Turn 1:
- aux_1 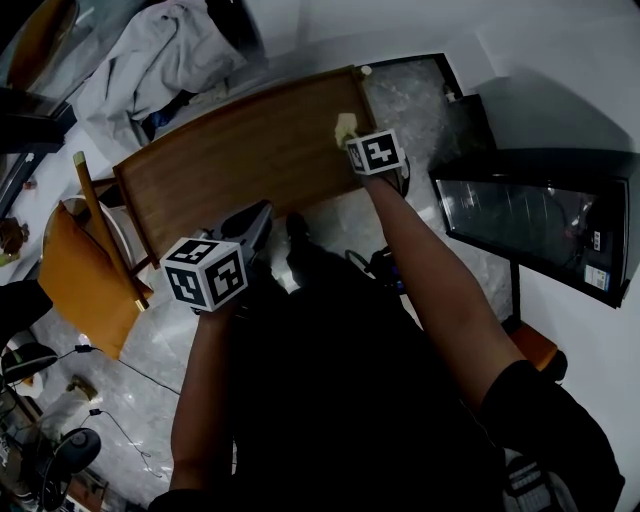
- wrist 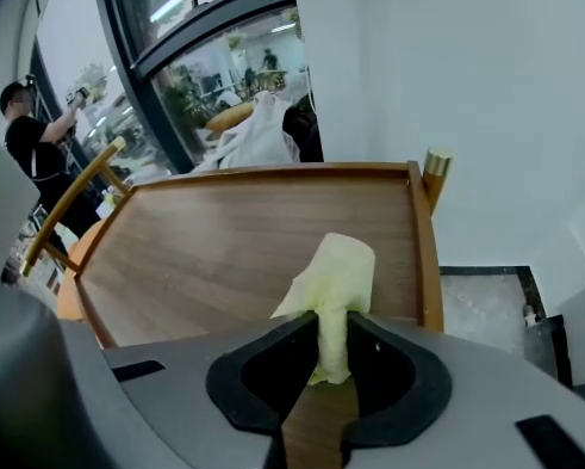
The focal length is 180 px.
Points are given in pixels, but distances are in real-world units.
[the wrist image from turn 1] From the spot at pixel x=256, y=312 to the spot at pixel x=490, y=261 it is 35.3 in.
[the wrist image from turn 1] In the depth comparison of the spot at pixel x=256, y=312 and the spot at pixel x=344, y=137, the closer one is the spot at pixel x=256, y=312.
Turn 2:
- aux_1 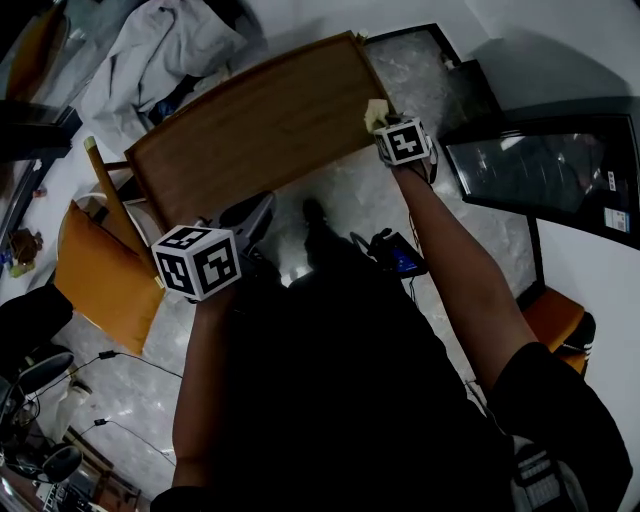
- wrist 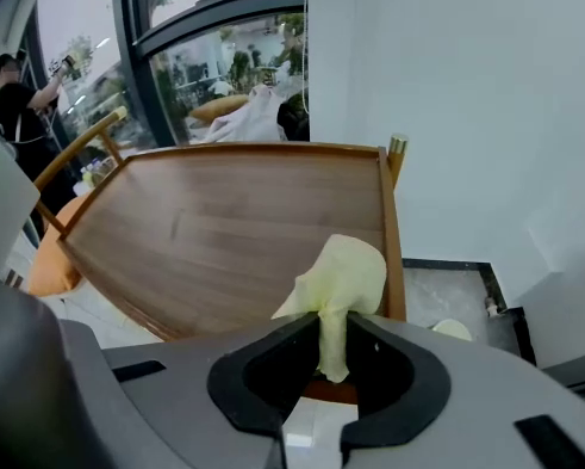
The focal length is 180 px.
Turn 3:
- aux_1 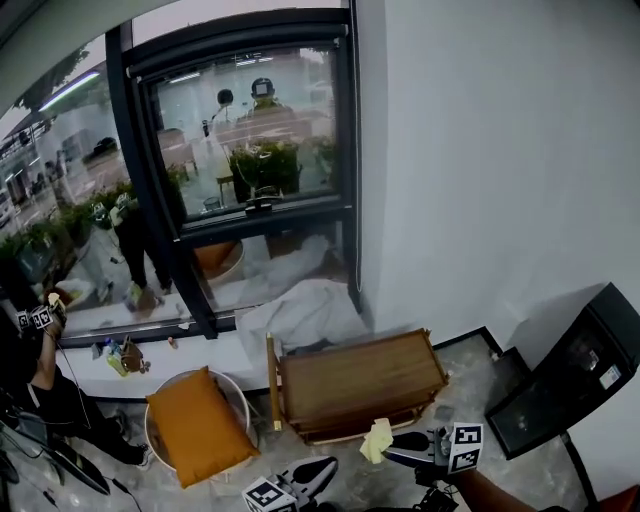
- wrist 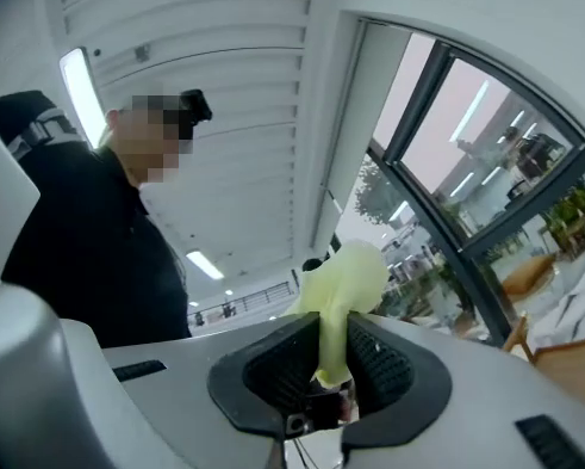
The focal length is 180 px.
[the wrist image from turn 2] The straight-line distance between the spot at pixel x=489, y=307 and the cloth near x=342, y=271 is 40.6 in.
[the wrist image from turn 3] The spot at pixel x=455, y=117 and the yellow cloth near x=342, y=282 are 44.2 in apart.
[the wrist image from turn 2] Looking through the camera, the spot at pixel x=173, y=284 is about 6.7 in away.
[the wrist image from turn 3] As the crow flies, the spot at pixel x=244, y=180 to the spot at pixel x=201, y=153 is 24.8 in.
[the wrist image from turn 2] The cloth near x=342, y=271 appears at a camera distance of 4.4 in.
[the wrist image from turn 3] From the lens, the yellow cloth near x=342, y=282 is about 4.3 in away.
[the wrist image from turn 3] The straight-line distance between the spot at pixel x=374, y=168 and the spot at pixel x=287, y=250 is 122.7 in.
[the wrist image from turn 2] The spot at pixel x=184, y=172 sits 12.0 in from the camera.
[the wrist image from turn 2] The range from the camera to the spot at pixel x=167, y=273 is 7.1 in.
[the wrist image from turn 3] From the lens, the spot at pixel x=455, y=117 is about 23.1 in away.
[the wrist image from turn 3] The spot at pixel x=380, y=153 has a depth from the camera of 47.5 in.
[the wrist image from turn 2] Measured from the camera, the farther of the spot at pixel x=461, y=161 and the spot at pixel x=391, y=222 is the spot at pixel x=461, y=161.
